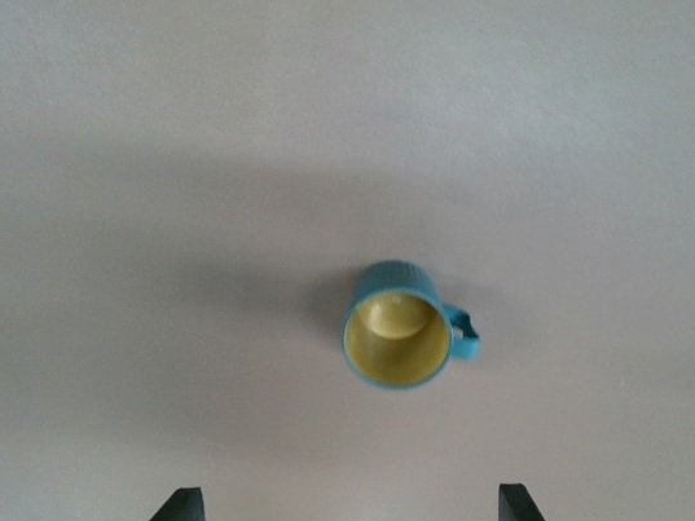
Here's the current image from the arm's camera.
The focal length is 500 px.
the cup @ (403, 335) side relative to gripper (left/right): right
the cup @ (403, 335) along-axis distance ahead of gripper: 292 mm
